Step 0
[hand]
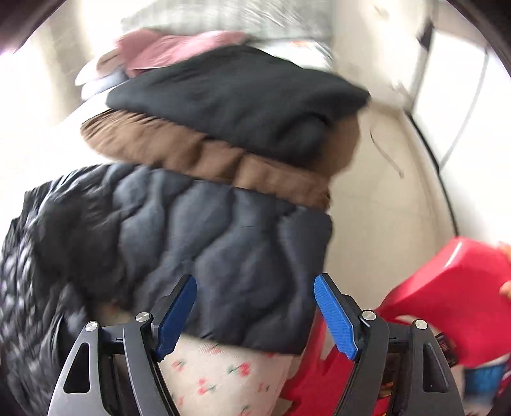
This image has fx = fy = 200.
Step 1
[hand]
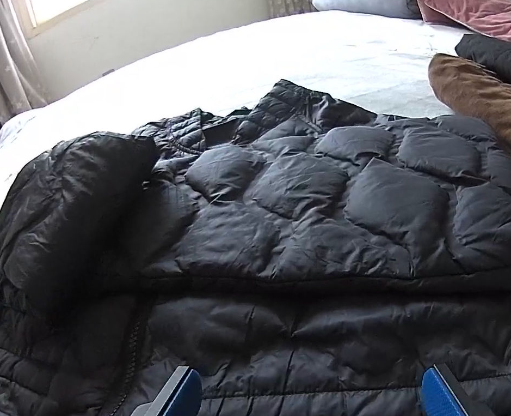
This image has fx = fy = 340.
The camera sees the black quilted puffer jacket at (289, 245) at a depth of 20.0 cm.
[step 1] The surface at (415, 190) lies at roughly 20.3 cm from the camera.
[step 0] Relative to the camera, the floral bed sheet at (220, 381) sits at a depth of 11.9 cm.
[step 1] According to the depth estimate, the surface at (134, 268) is 22.4 cm from the camera.
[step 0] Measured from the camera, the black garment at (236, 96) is 17.8 cm away.
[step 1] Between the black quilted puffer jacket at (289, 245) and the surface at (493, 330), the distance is 13.0 cm.
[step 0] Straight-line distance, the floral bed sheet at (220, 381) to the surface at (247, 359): 3.1 cm.
